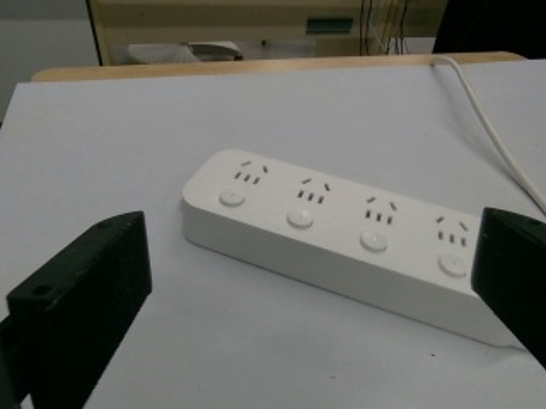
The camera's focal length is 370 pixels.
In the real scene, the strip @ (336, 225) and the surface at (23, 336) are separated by 0.17 metres, point to point.
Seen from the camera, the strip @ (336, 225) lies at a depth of 0.21 metres.
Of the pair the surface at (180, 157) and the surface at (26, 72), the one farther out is the surface at (26, 72).
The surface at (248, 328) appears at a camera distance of 0.19 metres.
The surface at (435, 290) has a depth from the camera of 0.19 metres.
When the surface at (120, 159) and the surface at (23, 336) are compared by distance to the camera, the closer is the surface at (23, 336).
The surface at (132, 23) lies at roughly 1.31 metres from the camera.
